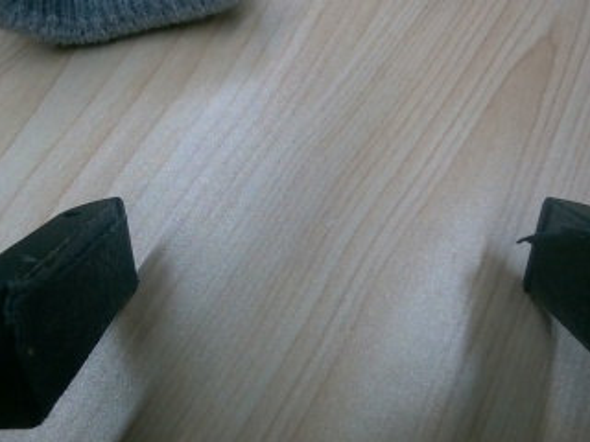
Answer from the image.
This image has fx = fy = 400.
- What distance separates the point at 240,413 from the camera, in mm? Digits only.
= 85
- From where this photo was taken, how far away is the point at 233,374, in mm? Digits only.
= 88
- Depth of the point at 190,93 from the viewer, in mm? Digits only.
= 117
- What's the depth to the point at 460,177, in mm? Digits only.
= 106
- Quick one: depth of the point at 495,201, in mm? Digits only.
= 103
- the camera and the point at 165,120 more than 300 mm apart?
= no
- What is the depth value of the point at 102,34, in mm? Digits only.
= 120
